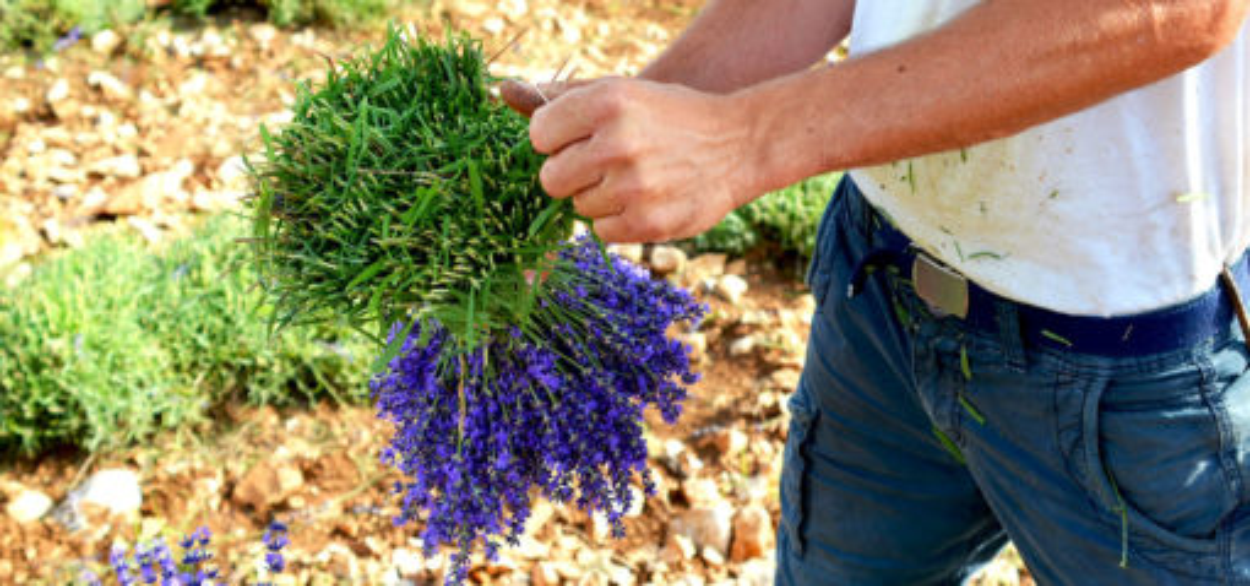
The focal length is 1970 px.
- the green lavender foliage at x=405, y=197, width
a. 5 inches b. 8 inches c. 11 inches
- b.
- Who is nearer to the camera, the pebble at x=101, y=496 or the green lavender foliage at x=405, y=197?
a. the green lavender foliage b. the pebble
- a.
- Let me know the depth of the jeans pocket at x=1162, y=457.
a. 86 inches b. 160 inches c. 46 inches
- c.
